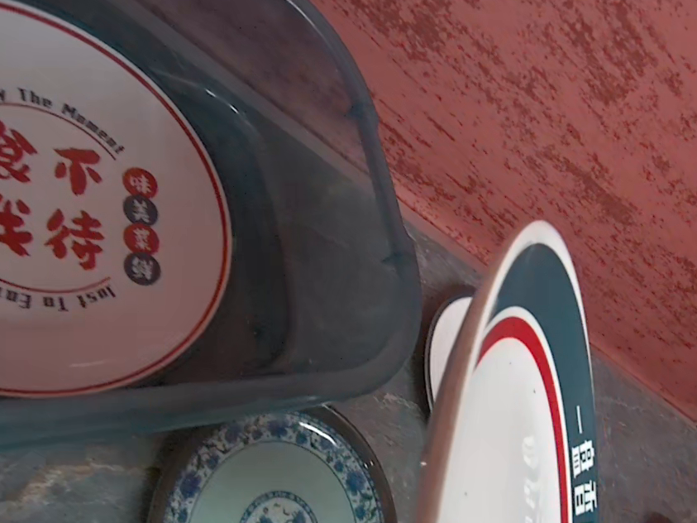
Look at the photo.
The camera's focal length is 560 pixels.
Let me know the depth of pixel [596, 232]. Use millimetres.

It's 530 millimetres away.

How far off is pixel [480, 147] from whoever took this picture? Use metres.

Maybe 0.476 metres.

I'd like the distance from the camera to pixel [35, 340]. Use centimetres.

Its depth is about 25.6 centimetres.

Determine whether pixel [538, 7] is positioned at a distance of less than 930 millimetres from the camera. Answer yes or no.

Yes

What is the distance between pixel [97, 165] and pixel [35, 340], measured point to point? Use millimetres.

It comes to 99 millimetres.

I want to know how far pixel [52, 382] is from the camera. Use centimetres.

The camera is 24.6 centimetres from pixel [52, 382].

